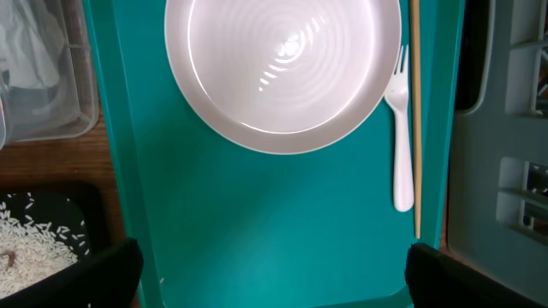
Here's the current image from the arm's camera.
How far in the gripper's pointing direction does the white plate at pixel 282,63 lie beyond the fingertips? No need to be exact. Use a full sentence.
Depth-wise, along the approach, the white plate at pixel 282,63 lies in front of the fingers by 18 cm.
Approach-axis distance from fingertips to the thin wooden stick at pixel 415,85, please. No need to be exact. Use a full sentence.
For the fingertips to be even with the thin wooden stick at pixel 415,85, the arm must advance 19 cm.
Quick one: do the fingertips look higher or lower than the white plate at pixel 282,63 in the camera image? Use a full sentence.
The fingertips are lower in the camera image.
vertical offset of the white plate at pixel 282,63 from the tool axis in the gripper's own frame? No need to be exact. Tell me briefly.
Move the gripper 4 cm up.
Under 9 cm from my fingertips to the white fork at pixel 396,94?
No.
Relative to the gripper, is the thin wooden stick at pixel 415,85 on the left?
No.
